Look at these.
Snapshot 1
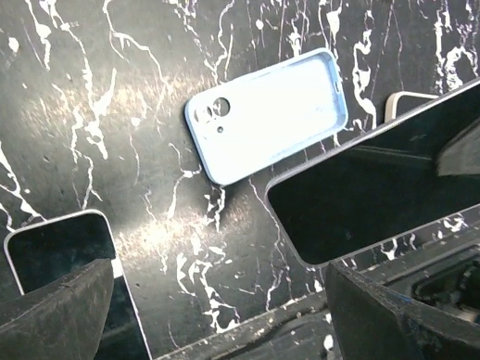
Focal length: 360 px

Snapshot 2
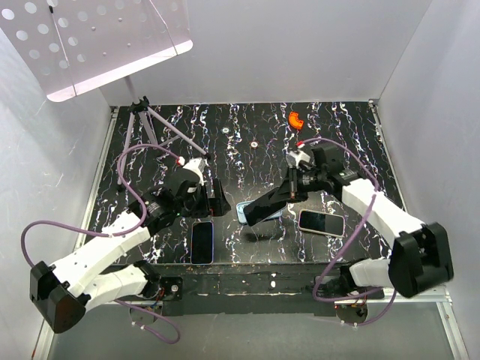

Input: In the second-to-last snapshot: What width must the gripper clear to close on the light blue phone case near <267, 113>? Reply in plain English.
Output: Roughly 7.9cm.
